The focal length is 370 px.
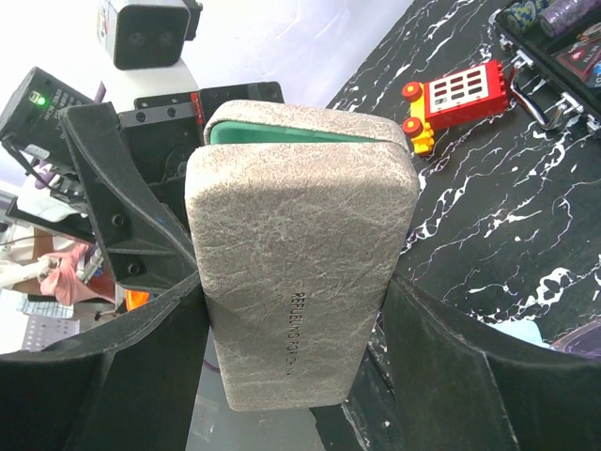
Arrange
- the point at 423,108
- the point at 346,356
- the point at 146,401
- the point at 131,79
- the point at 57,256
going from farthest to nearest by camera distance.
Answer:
the point at 57,256
the point at 423,108
the point at 131,79
the point at 346,356
the point at 146,401

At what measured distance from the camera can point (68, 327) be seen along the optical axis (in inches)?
87.45

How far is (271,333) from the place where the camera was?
0.468 ft

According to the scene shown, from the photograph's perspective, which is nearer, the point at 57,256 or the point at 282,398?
the point at 282,398

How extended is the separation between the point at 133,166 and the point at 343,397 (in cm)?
15.9

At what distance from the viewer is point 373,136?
0.380 ft

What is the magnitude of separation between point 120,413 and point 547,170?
48.0cm

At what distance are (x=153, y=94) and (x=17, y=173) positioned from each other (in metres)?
0.627

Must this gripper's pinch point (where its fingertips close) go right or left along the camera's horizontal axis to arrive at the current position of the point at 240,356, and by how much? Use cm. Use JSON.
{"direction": "left", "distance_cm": 2.3}

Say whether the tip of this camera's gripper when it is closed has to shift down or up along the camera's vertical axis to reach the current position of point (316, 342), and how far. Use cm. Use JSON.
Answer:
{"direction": "down", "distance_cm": 2.7}

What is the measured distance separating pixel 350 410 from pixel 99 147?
0.433 m

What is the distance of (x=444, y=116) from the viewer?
502mm

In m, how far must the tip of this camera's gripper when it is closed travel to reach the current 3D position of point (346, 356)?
0.044

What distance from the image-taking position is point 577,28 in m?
0.432

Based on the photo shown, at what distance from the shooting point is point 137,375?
0.244ft

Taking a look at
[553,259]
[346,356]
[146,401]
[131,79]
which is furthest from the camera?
[553,259]

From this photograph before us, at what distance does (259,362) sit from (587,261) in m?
0.363

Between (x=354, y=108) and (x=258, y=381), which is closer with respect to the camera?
(x=258, y=381)

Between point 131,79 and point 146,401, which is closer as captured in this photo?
point 146,401

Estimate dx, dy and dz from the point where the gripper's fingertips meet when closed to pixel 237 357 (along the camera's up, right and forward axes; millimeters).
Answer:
(-33, -25, 2)

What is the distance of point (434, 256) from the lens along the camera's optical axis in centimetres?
47.3

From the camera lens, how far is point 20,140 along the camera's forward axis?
0.782 ft

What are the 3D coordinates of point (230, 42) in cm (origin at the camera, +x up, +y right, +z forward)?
(34.1, -12.9, 67.0)

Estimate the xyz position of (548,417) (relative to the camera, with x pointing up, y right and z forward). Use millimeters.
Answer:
(-26, 35, 51)

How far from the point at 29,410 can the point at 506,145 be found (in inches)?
20.59

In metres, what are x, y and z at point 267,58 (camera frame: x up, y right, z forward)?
(0.330, -0.066, 0.711)

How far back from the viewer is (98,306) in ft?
7.654
